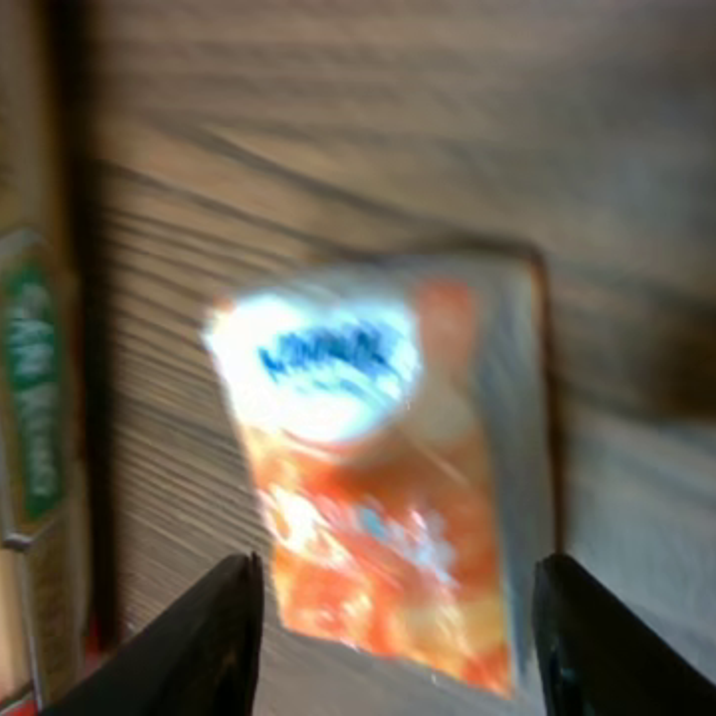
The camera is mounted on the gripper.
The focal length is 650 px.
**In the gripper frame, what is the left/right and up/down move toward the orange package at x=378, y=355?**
3mm left, then 32mm up

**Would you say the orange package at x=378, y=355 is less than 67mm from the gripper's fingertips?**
yes

